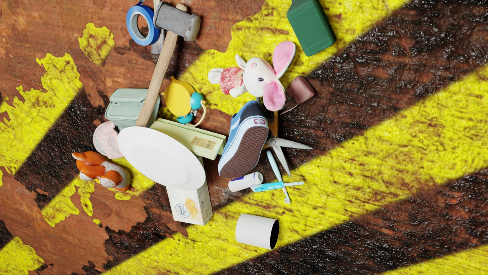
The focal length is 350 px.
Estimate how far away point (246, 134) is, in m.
0.783
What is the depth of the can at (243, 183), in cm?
91.3
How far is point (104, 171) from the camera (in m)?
1.018
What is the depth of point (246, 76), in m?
0.705
